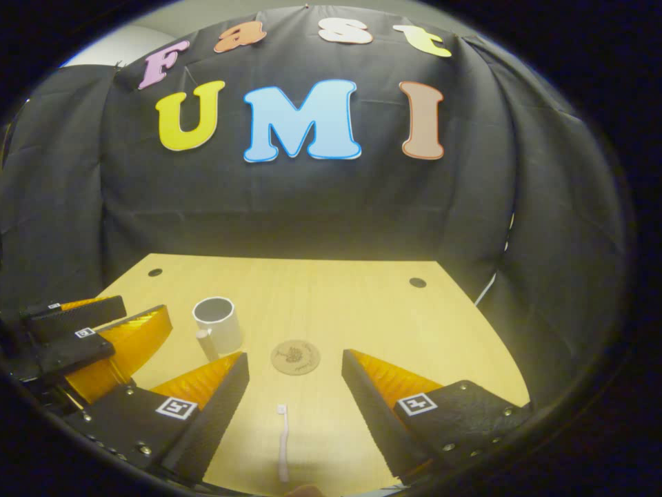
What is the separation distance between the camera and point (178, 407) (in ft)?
0.16

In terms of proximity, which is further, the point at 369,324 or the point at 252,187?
the point at 252,187

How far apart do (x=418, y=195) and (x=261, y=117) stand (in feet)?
1.84

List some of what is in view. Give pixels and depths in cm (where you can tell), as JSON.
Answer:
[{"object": "cup", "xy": [216, 323], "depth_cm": 30.2}, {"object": "white toothbrush", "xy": [283, 437]}, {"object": "coaster", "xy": [296, 357], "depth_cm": 34.9}]

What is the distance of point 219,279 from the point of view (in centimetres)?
58.0

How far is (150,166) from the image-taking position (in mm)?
592

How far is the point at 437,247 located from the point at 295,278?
49.3 centimetres

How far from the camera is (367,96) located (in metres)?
0.52

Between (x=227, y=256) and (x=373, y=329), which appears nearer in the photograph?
(x=373, y=329)

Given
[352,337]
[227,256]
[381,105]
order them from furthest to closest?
[227,256]
[381,105]
[352,337]

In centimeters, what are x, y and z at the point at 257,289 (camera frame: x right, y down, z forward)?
(-19.1, 12.3, 55.1)

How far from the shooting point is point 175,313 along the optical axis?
409 millimetres

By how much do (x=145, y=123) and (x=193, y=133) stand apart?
29.6 cm

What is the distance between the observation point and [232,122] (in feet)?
1.84

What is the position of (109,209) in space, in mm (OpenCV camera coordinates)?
(-1036, -232, 640)

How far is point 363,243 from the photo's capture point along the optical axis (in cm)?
70.9

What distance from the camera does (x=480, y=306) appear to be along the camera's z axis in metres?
0.70

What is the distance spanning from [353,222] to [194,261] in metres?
0.56
